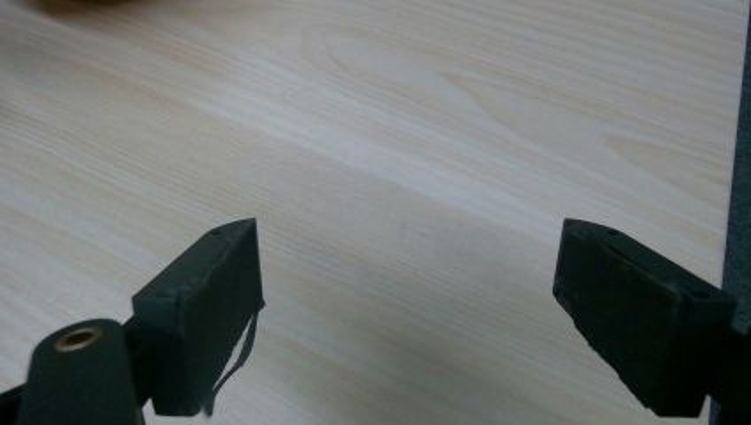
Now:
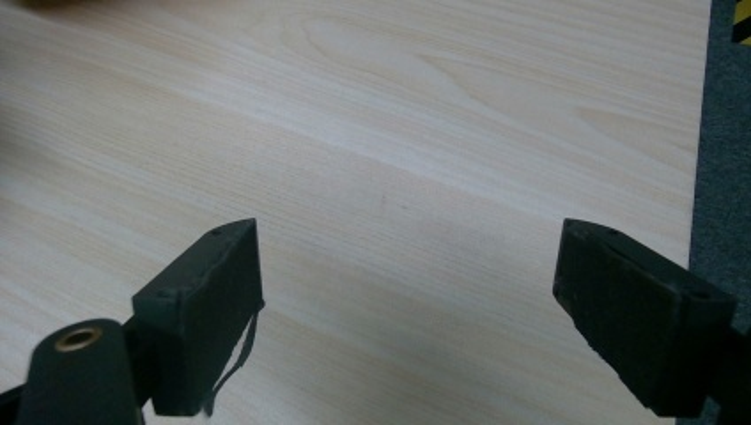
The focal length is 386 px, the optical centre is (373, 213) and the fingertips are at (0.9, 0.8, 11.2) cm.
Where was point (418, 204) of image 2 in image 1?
[439, 232]
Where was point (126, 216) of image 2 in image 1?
[139, 234]
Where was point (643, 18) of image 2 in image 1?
[676, 41]
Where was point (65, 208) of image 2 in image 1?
[78, 223]
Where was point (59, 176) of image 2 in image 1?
[74, 190]
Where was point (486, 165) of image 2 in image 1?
[509, 193]
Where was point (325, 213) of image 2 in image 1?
[342, 238]
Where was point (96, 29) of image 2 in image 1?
[114, 36]
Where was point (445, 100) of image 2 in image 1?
[469, 122]
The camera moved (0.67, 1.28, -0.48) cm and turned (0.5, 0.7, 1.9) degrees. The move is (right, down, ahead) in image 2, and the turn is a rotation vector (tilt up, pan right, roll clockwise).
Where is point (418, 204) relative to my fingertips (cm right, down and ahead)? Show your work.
Match in image 1: (439, 232)
Lens distortion: small
Corrected for the turn = (439, 232) rotated by (-0.5, -0.7, -1.9) degrees = (435, 233)
Disparity in y = 233 − 204 = 29 px
Pixels from centre = 233 − 213 = 20 px
Depth = (focal length × move down − pixels from centre × move ahead) ÷ disparity = (386 × 1.28 − 20 × (-0.48)) ÷ 29 = (494.08 − (-9.6)) ÷ 29 = 503.68 ÷ 29 = 17.4 cm
Right of the camera = (x − centre x) × depth ÷ focal length = (418 − 373) × 17.4 ÷ 386 = 2.0 cm
Down from the camera = (y − centre y) × depth ÷ focal length = (204 − 213) × 17.4 ÷ 386 = -0.4 cm
From the fingertips = (right, down, depth) − fingertips = (2.0, -0.4, 17.4) − (0.9, 0.8, 11.2) = (1.1, -1.2, 6.2) cm
If I closed now, would that point be between the fingertips? no
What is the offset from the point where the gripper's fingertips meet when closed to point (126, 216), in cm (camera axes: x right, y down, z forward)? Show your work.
Match in image 1: (139, 234)
Lens distortion: small
Corrected for the turn = (139, 234) rotated by (-0.5, -0.7, -1.9) degrees = (133, 245)
Disparity in y = 245 − 216 = 29 px
Pixels from centre = 245 − 213 = 32 px
Depth = (focal length × move down − pixels from centre × move ahead) ÷ disparity = (386 × 1.28 − 32 × (-0.48)) ÷ 29 = (494.08 − (-15.36)) ÷ 29 = 509.44 ÷ 29 = 17.6 cm
Right of the camera ≈ -11.4 cm
Down from the camera ≈ 0.2 cm
From the fingertips = (right, down, depth) − fingertips = (-11.4, 0.2, 17.6) − (0.9, 0.8, 11.2) = (-12.3, -0.6, 6.4) cm
If I closed now, would that point be between the fingertips? no
